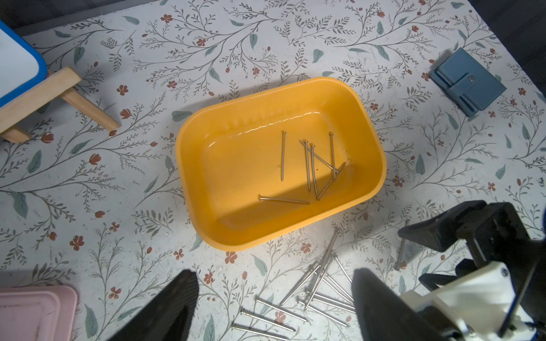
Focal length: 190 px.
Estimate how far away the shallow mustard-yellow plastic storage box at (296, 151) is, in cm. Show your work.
True span ≈ 24.1 cm
Opposite edges: (184, 194), (371, 123)
Span in the image = √((371 − 184)² + (194 − 123)²) = 200 px
Depth = focal length × true span ÷ span in the image = 190 × 24.1 ÷ 200 = 22.9 cm
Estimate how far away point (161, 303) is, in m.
0.070
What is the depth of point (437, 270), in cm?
27.6
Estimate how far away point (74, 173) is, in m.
0.265
